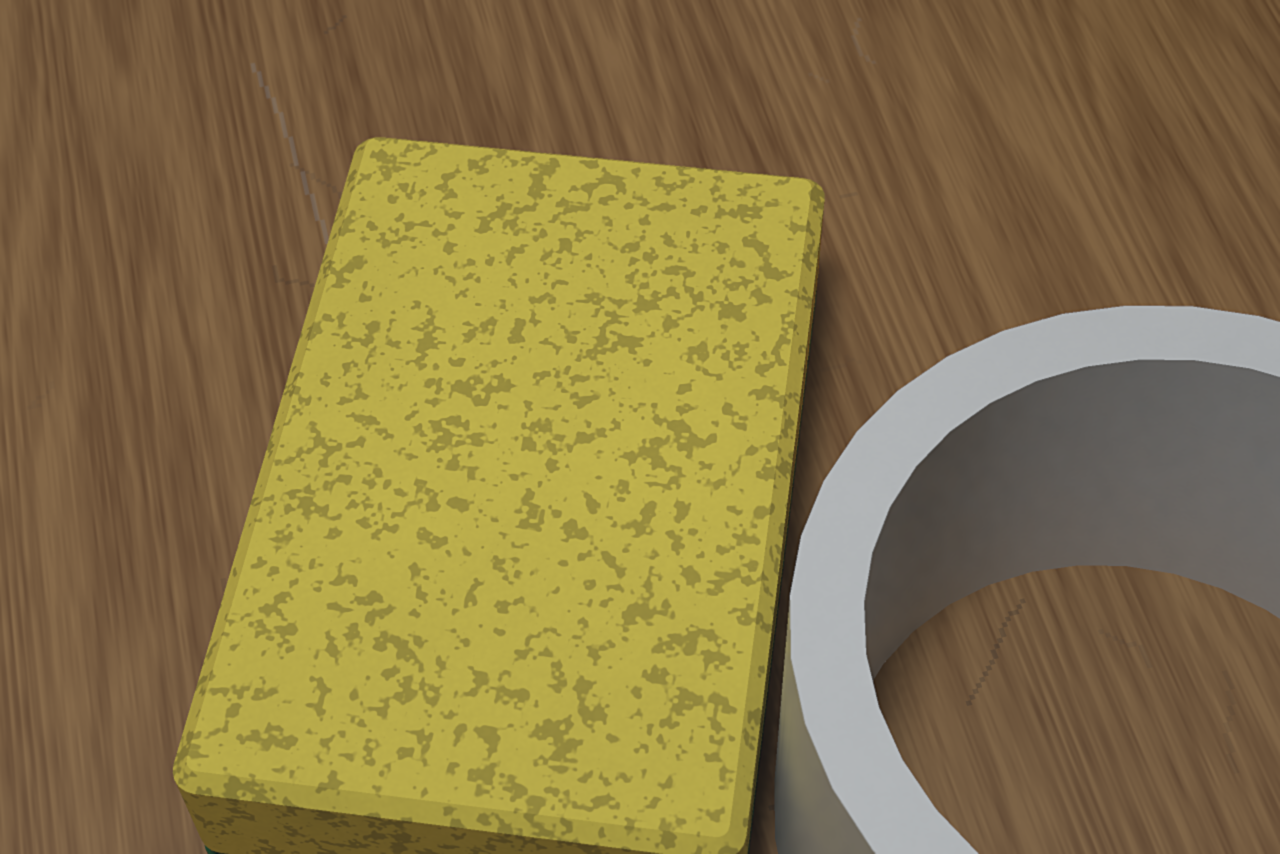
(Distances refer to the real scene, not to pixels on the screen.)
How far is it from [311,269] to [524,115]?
0.045 metres

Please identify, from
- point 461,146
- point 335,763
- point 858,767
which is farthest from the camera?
point 461,146

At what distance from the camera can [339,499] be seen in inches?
10.68

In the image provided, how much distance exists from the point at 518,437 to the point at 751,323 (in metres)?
0.036

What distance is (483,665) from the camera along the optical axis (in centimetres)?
25.7

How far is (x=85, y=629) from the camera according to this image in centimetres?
29.2

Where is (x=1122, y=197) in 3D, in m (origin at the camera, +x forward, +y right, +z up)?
(0.334, 0.076, 0.036)

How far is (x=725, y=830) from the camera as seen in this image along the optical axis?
0.244 metres

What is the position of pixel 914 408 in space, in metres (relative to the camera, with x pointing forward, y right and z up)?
(0.252, 0.033, 0.002)

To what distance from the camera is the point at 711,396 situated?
0.280 metres

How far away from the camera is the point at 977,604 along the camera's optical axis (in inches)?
11.50

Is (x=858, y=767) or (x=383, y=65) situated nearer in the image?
(x=858, y=767)

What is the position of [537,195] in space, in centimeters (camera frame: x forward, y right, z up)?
(30.0, -1.5, 3.3)

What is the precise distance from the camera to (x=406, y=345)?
285 mm

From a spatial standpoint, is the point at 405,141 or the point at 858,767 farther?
the point at 405,141

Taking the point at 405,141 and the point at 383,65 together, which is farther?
the point at 383,65

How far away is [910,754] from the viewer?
0.916 feet

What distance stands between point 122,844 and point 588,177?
0.111 meters

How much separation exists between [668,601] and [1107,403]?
0.197 ft

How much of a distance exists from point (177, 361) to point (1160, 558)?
147 mm

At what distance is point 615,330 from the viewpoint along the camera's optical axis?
28.6 centimetres

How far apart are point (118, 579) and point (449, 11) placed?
119 millimetres

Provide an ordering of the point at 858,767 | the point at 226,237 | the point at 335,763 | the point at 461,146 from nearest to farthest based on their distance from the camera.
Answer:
the point at 858,767 → the point at 335,763 → the point at 461,146 → the point at 226,237
